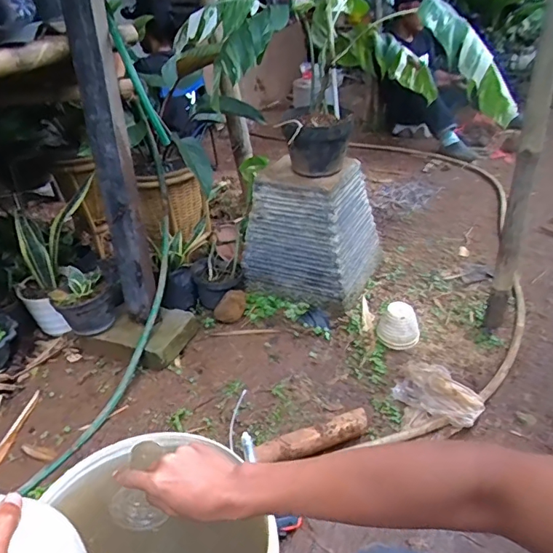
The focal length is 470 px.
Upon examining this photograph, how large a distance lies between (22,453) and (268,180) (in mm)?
1007

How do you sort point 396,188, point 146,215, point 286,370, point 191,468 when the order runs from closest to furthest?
point 191,468 < point 286,370 < point 146,215 < point 396,188

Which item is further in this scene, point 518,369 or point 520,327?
point 520,327

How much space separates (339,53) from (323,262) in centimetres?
61.7

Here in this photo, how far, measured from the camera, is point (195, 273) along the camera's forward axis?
163.7cm

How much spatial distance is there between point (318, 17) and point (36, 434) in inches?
51.55

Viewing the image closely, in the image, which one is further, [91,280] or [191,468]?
[91,280]

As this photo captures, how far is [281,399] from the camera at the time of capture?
127.7 centimetres

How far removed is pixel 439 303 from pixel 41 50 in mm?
1346

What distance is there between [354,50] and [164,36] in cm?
138.0

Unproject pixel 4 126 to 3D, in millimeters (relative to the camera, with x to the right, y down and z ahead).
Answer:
(-1015, -561, 1769)

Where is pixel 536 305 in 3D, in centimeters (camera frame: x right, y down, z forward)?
(85.4, 9.4, 155.4)

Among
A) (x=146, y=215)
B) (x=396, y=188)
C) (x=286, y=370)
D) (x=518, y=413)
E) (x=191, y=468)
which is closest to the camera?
(x=191, y=468)

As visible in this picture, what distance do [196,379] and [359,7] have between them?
1.307 meters

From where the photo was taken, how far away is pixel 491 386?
122.5cm

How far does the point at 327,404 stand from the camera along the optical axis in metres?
1.257

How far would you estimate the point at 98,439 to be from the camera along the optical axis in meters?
1.174

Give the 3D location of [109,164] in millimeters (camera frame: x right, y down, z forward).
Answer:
(-434, -291, 1232)

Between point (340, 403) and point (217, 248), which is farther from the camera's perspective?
point (217, 248)

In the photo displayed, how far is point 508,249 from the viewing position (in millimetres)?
1314

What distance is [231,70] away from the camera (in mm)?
1215

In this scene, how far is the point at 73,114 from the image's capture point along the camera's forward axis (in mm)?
1726

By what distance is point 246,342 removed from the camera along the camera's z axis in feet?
4.919
